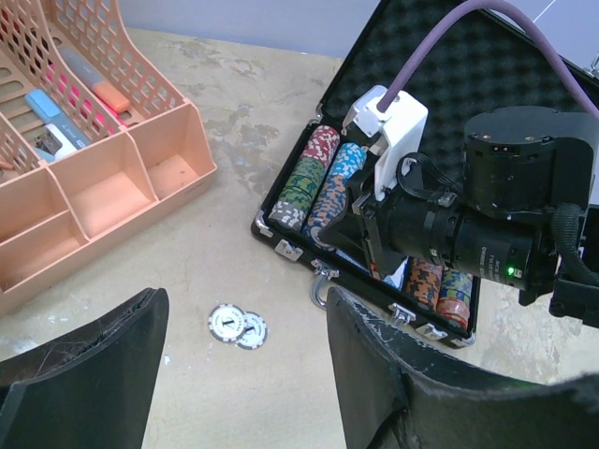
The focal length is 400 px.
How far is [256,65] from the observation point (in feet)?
2.075

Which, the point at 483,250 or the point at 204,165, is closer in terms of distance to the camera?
the point at 483,250

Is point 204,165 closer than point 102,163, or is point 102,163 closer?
point 102,163

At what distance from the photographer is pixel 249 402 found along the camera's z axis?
0.383 metres

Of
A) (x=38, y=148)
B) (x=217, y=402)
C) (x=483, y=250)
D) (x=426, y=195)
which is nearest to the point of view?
(x=483, y=250)

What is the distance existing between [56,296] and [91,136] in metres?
0.179

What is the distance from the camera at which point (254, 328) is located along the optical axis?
0.418 metres

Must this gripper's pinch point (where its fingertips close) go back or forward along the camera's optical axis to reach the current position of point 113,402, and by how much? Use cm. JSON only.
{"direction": "back", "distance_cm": 5.5}

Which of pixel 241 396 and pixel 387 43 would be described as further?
pixel 387 43

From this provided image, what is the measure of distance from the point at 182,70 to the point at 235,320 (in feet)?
1.210

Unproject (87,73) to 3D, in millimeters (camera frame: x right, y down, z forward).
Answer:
(-256, -182, 465)

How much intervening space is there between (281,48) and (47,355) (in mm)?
684

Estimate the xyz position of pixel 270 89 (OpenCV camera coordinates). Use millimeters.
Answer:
(-46, -207, 616)

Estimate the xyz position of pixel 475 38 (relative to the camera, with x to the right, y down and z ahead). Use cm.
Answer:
(19.9, -21.1, 47.2)

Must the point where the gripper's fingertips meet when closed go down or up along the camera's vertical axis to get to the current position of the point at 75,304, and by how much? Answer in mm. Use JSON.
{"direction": "down", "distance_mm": 49}

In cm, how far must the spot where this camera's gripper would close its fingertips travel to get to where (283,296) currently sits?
31.2

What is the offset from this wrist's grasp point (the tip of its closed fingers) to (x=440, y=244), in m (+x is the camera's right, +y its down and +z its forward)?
(0.124, -0.011, 0.161)

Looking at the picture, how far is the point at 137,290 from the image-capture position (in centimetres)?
39.1

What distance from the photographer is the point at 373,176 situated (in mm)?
331

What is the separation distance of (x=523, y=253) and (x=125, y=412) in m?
0.257

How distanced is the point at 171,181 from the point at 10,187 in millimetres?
181

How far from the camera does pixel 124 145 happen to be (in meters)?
0.382

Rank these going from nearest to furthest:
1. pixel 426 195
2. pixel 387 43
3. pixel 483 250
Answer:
pixel 483 250 → pixel 426 195 → pixel 387 43

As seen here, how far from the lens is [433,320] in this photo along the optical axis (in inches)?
18.80

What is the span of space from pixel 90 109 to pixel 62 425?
0.403m

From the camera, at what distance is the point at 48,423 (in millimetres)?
64

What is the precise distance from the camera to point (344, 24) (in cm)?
68.1
